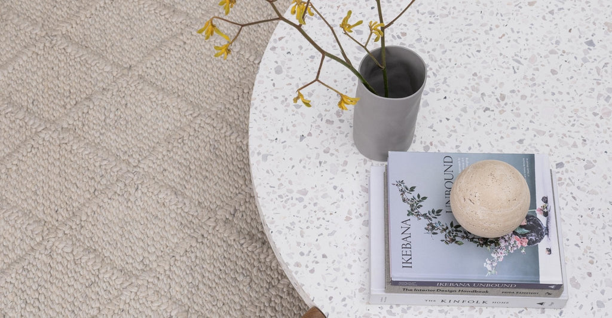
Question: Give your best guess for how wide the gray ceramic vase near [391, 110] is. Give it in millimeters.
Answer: around 97 millimeters

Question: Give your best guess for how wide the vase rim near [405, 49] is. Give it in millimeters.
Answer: around 103 millimeters

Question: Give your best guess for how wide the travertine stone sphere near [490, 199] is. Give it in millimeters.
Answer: around 111 millimeters

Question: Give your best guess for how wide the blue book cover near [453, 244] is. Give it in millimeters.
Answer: around 203 millimeters

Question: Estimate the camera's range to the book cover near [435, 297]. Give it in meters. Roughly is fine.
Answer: around 1.24 meters

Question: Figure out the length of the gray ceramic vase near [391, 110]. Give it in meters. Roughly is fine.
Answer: around 0.18 meters

